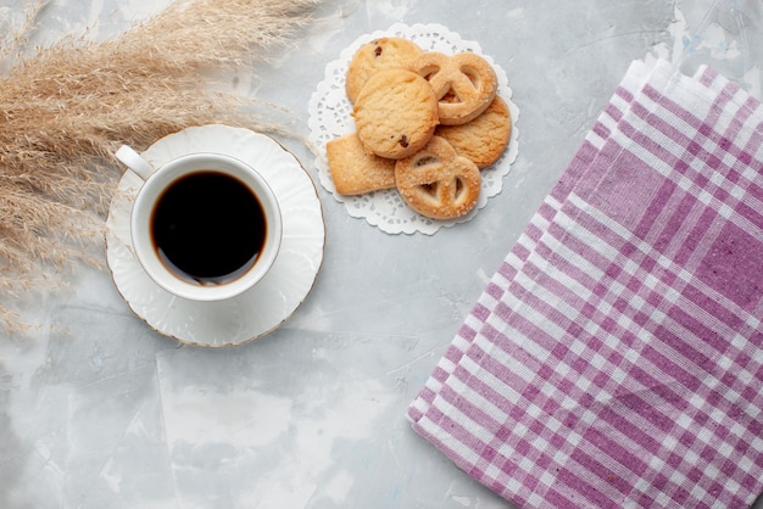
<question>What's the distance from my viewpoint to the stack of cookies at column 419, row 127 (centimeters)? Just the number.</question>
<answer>78.8</answer>
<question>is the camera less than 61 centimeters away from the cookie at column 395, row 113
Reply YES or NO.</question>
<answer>NO</answer>
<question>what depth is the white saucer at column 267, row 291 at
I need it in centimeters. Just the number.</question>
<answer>79.8</answer>
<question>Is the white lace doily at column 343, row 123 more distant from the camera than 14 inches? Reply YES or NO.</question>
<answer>YES</answer>
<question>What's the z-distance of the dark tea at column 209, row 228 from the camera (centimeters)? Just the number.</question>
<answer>76.9</answer>
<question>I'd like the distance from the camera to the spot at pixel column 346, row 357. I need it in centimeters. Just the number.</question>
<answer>83.7</answer>
